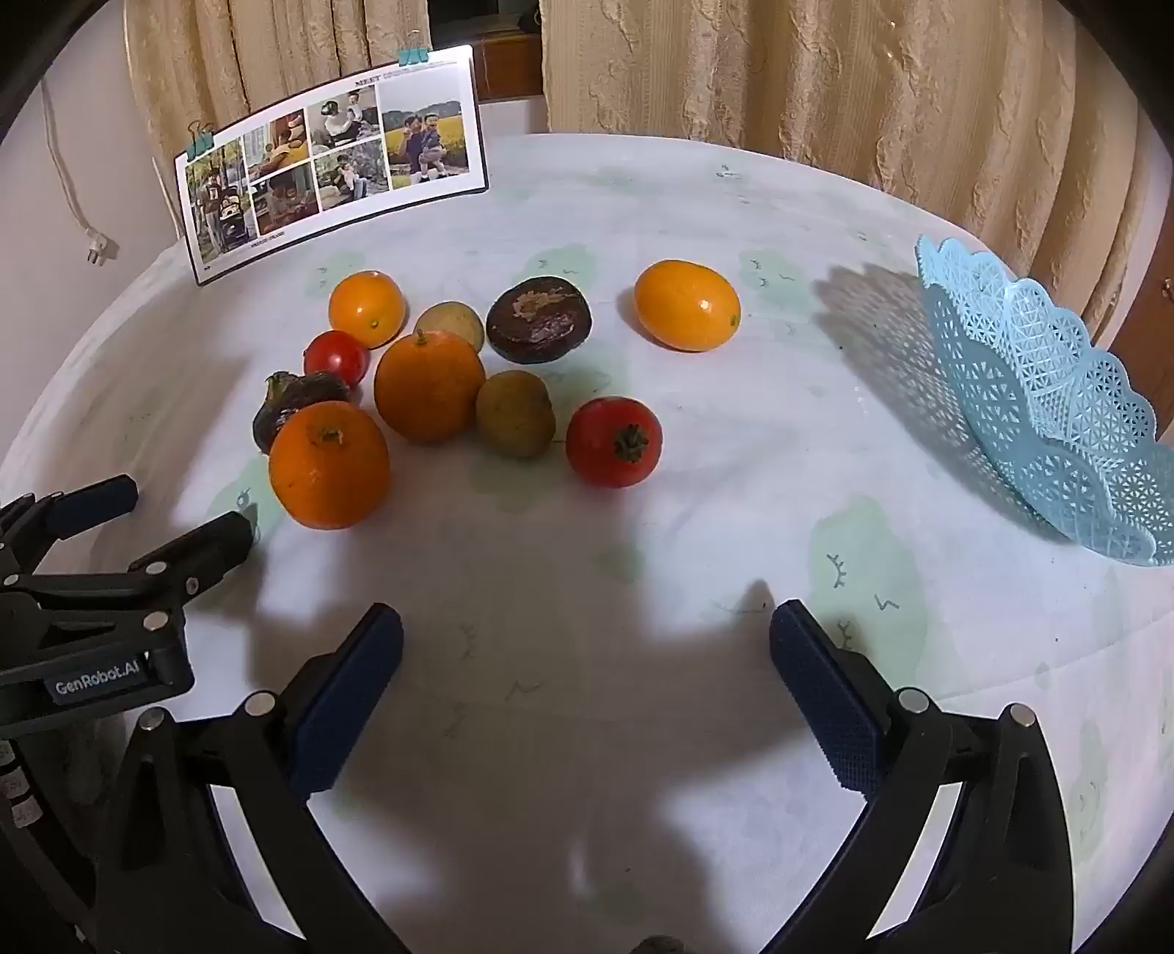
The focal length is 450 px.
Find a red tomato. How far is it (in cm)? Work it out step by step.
Position in the image: (613, 435)
Edges: (566, 442), (662, 442)
Apparent size = 662 - 566 = 96 px
Actual size ≈ 2.8 cm
Depth = focal length × actual size / apparent size = 450 × 2.8 / 96 = 13.1 cm
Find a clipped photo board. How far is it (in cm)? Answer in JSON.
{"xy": [381, 140], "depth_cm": 26.8}
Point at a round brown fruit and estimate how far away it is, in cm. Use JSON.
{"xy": [450, 316], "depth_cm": 16.3}
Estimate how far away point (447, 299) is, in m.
0.209
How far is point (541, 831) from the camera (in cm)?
8.3
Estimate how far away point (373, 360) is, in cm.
18.3
